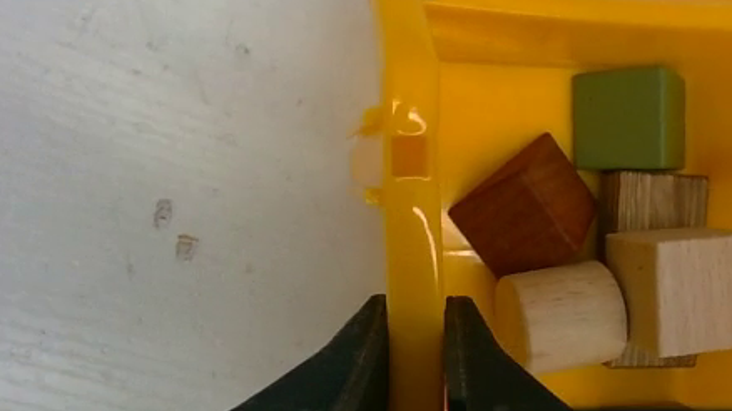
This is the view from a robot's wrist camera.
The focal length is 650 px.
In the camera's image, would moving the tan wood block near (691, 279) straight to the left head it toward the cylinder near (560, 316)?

yes

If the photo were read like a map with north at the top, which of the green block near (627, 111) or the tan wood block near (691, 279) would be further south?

the tan wood block

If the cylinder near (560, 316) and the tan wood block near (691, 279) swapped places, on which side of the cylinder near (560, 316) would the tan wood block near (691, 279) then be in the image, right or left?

left

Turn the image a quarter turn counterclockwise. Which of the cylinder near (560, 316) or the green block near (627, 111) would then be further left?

the green block

